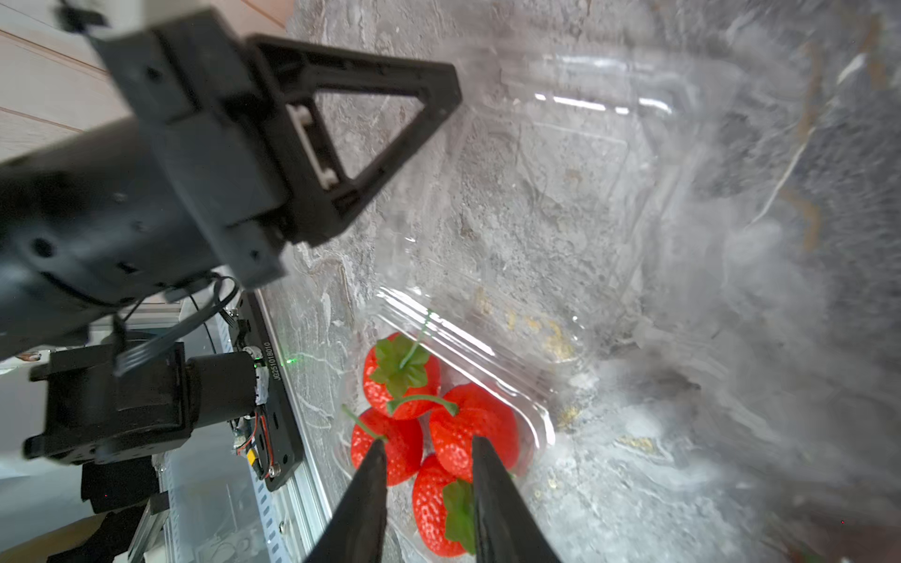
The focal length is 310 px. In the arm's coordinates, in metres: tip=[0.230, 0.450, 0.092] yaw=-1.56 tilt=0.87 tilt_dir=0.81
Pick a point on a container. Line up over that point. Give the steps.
Container: pixel (514, 249)
Spot straight below the gripper: (534, 403)
Error right in the picture ≈ -0.008 m
Error up in the picture ≈ 0.071 m
Picture right, in the arm's axes = (cos(yaw), sin(yaw)) = (cos(-1.56), sin(-1.56)) = (0.011, -1.000)
Picture up, in the arm's axes = (-sin(yaw), cos(yaw)) = (1.000, 0.011)
Move = error right × picture right + error up × picture up = -0.008 × (0.011, -1.000) + 0.071 × (1.000, 0.011) = (0.071, 0.009) m
New position = tip + move = (0.230, 0.450) + (0.071, 0.009) = (0.301, 0.459) m
Length of the move = √(0.071² + 0.009²) = 0.072 m
Already lined up (within 0.02 m)? 0.072 ≥ 0.02, so no
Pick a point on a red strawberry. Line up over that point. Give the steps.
Red strawberry: pixel (389, 380)
Spot straight below the gripper: (534, 403)
Error right in the picture ≈ -0.061 m
Error up in the picture ≈ 0.008 m
Picture right, in the arm's axes = (cos(yaw), sin(yaw)) = (cos(-1.56), sin(-1.56)) = (0.011, -1.000)
Picture up, in the arm's axes = (-sin(yaw), cos(yaw)) = (1.000, 0.011)
Move = error right × picture right + error up × picture up = -0.061 × (0.011, -1.000) + 0.008 × (1.000, 0.011) = (0.007, 0.061) m
New position = tip + move = (0.230, 0.450) + (0.007, 0.061) = (0.237, 0.511) m
Length of the move = √(0.007² + 0.061²) = 0.061 m
Already lined up (within 0.02 m)? 0.061 ≥ 0.02, so no
